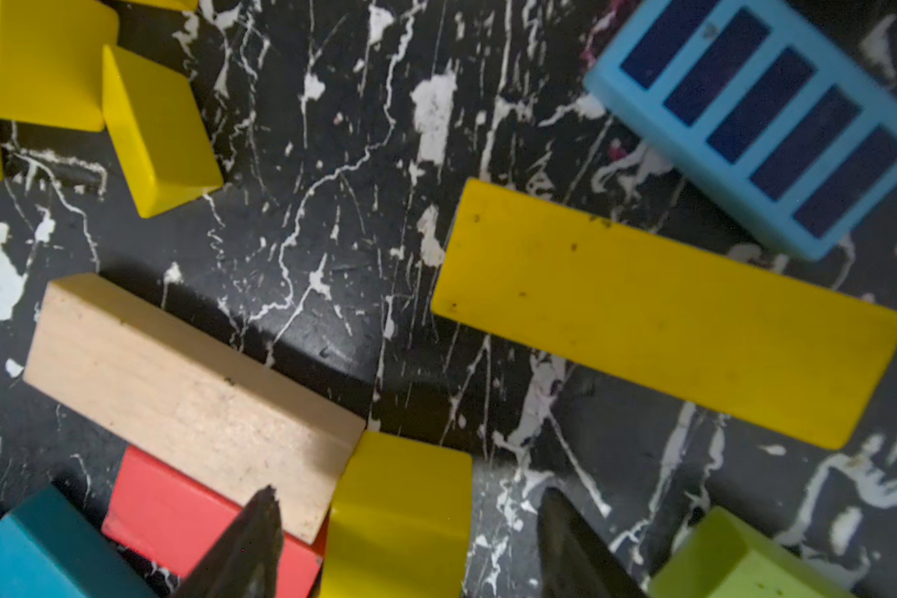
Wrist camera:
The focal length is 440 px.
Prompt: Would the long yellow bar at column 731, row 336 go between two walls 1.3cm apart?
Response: No.

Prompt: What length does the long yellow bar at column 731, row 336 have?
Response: About 9.0cm.

